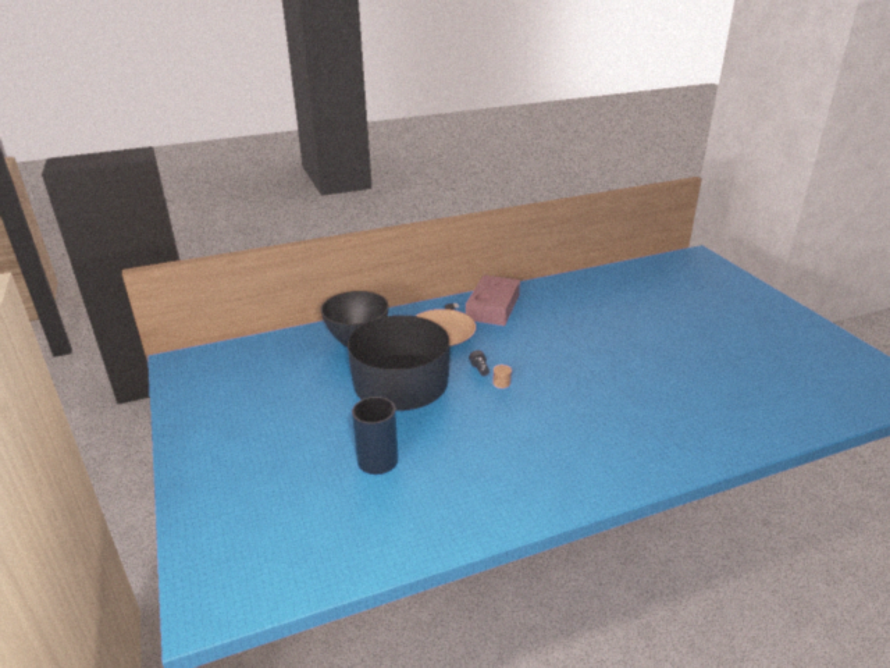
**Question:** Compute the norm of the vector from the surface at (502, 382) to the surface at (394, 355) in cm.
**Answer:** Approximately 23.1 centimeters.

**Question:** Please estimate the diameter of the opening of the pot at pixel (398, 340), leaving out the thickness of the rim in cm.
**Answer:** Approximately 18.0 centimeters.

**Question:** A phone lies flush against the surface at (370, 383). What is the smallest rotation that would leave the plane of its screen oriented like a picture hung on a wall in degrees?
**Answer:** Approximately 2°.

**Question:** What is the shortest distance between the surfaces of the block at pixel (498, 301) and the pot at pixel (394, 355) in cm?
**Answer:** Approximately 16.4 centimeters.

